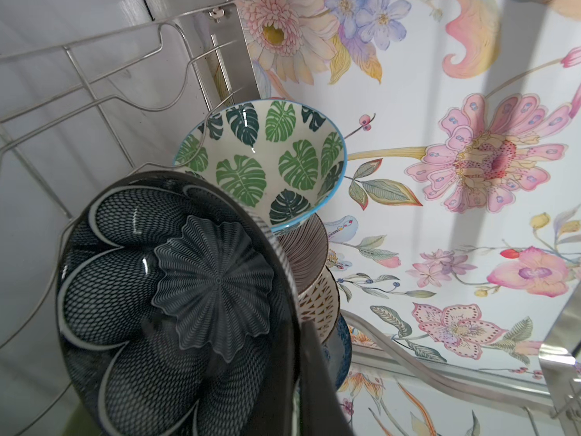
**Question:** Is the gripper pointing at the leaf bowl seen at 270,153 tightly enough, meaning within 0.99 centimetres?
**Answer:** No

